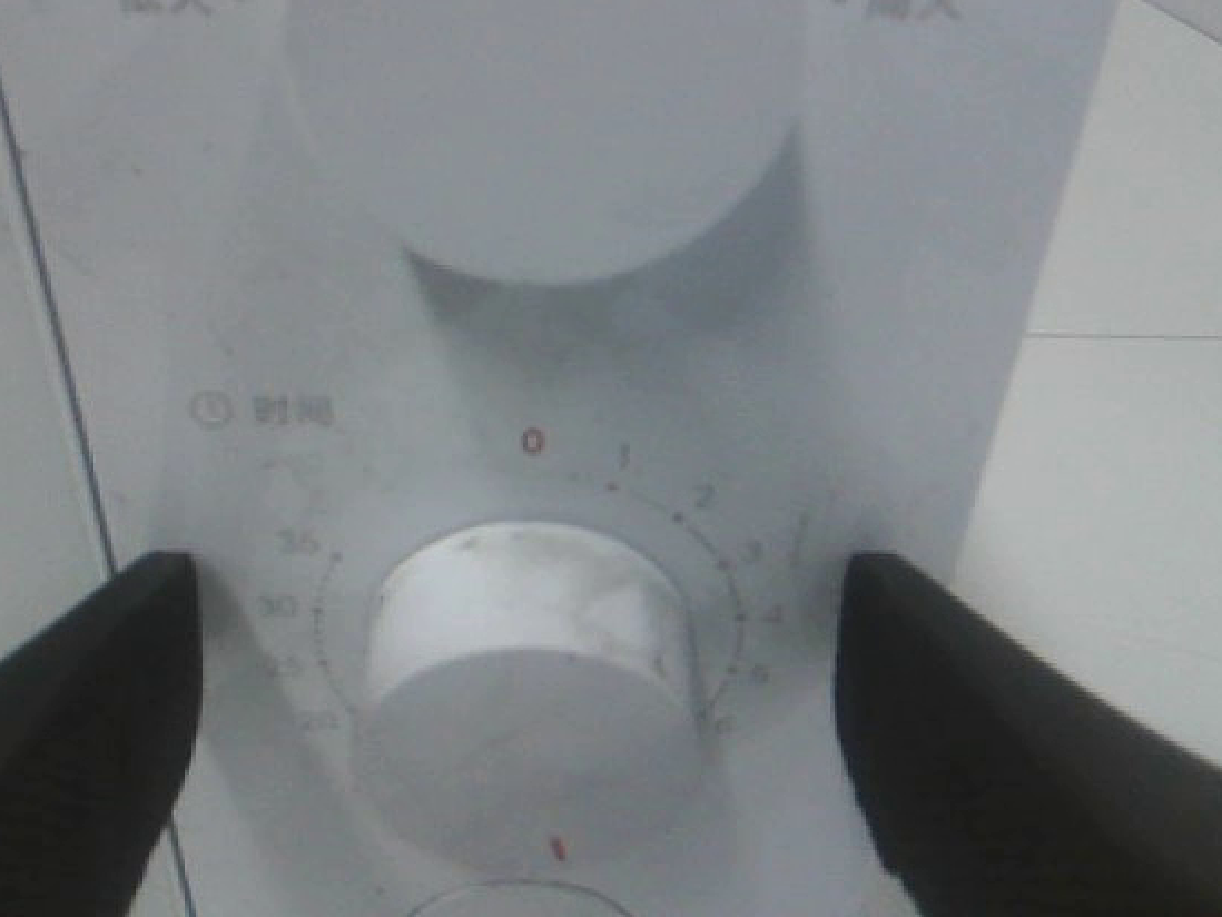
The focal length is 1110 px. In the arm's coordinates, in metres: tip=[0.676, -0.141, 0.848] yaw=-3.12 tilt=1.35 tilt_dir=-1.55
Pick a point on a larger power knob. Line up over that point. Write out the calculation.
Larger power knob: pixel (544, 61)
Spot straight below the gripper: (525, 630)
Offset right in the image ≈ -0.002 m
Offset up in the image ≈ -0.008 m, after correcting for the viewing angle (in raw pixels, the point is above the landing spot)
Image right, in the arm's axes = (cos(yaw), sin(yaw)) = (cos(-3.12), sin(-3.12)) = (-1.000, -0.022)
Image up, in the arm's axes = (-sin(yaw), cos(yaw)) = (0.022, -1.000)
Move = offset right × image right + offset up × image up = -0.002 × (-1.000, -0.022) + (-0.008) × (0.022, -1.000) = (0.002, 0.008) m
Target = tip + move = (0.676, -0.141) + (0.002, 0.008) = (0.678, -0.133) m
Length of the move = √(0.002² + 0.008²) = 0.008 m
Lined up already (within 0.02 m)? 0.008 < 0.02, so yes
